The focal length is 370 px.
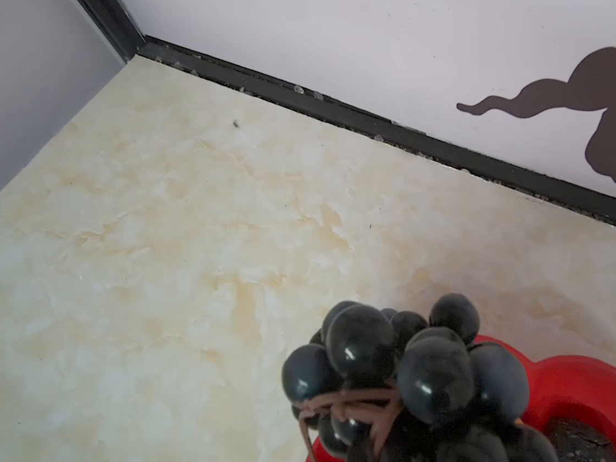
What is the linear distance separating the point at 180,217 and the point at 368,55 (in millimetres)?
230

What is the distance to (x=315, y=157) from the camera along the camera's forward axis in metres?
0.375

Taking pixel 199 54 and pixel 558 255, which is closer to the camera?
pixel 558 255

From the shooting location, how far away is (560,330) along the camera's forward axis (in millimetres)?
243

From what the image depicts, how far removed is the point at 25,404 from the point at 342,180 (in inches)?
12.02

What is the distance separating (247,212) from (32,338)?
20.3 centimetres

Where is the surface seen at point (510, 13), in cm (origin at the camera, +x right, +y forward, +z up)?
(14.7, 25.1, 14.8)

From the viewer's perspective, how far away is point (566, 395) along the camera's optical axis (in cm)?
19.4

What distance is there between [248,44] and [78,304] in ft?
0.981

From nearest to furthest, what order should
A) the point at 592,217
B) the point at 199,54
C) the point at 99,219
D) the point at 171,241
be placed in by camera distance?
the point at 592,217 < the point at 171,241 < the point at 99,219 < the point at 199,54

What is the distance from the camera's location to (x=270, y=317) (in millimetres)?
311

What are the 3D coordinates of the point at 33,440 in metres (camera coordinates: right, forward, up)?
(-0.201, 0.317, -0.149)

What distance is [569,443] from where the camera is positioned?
0.178 meters

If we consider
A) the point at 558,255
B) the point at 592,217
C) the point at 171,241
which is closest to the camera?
the point at 558,255

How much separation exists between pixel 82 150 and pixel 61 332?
0.191 metres

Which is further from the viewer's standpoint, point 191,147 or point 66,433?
point 191,147

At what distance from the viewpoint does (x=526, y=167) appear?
0.327m

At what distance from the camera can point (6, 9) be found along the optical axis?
46.6cm

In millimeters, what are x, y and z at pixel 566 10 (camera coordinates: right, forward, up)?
(176, 227, 140)

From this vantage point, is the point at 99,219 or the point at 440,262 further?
the point at 99,219

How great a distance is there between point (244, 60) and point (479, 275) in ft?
1.179

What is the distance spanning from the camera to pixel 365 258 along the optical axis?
1.024ft

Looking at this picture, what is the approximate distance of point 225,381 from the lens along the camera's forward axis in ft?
0.976
